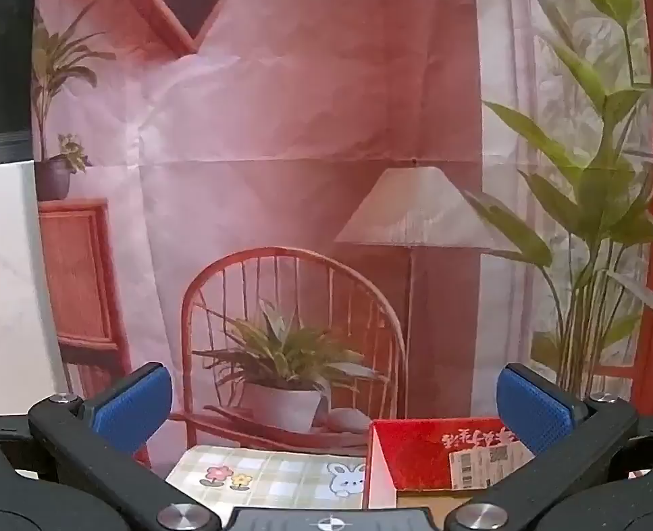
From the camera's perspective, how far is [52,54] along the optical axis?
0.799 metres

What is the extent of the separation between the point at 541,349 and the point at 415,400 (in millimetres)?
218

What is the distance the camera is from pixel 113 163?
0.816 m

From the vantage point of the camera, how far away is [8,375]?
0.969m

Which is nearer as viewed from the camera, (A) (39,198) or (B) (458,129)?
(B) (458,129)

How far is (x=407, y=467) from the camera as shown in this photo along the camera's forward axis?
60.3cm

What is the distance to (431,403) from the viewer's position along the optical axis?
78.7 centimetres

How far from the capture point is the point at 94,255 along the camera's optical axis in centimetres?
86.6

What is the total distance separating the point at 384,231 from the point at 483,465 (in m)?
0.359

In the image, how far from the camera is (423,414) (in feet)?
2.607

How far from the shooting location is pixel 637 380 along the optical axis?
2.284 feet

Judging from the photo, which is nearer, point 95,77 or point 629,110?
point 629,110

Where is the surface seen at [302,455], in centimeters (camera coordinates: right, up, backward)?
(-3.6, -28.9, -73.3)

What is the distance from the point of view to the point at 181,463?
2.318ft

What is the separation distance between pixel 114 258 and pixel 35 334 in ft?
1.220

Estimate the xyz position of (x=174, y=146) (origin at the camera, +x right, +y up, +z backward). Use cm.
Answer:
(-24.8, 19.3, -78.3)

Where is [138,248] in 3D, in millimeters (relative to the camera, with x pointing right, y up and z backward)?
(-327, 27, -841)

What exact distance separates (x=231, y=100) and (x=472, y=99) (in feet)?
1.186

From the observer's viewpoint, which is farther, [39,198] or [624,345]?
[39,198]

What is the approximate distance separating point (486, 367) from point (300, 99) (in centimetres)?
49.7

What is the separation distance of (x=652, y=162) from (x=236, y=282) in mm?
678
